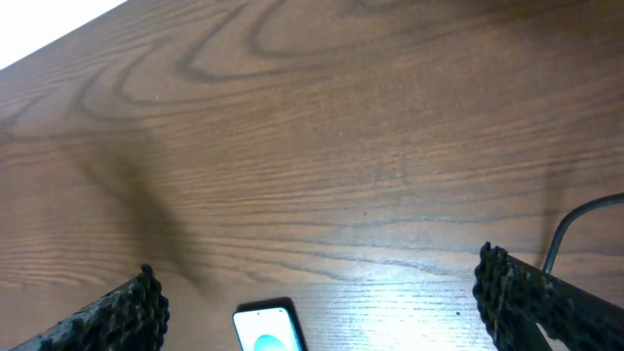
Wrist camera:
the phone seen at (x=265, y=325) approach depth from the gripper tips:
0.16 meters.
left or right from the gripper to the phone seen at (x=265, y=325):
Left.
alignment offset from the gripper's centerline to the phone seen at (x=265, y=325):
0.05 meters left, 0.21 meters down.
